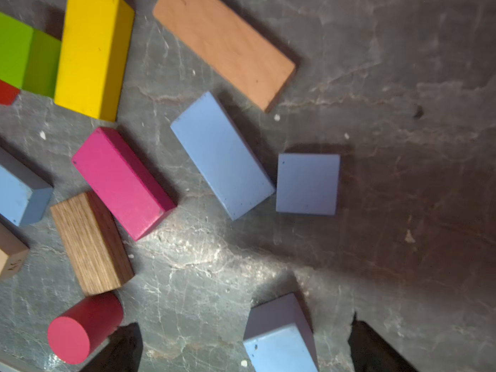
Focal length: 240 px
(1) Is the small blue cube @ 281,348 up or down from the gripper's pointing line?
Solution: down
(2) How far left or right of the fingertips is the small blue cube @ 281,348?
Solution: 0.02 m to the right
